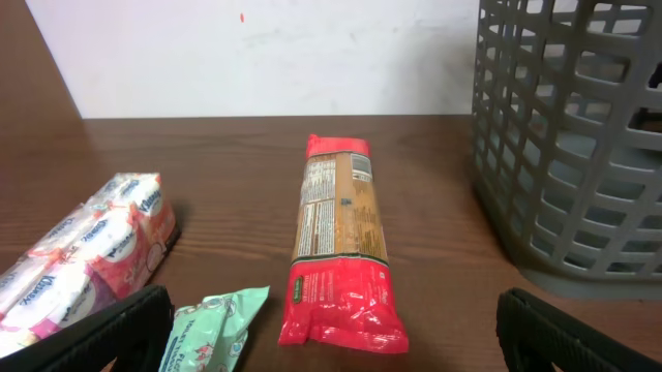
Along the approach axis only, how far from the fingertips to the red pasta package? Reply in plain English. The remaining forward travel before the fingers are even with the red pasta package is 6.6 in.
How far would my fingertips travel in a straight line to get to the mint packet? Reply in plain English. Measured from the fingertips, the mint packet is 6.1 in away.
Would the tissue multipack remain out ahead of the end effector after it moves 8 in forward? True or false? false
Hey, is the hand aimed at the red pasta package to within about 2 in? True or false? false
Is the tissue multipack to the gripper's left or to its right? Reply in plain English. In this image, the tissue multipack sits on the gripper's left.
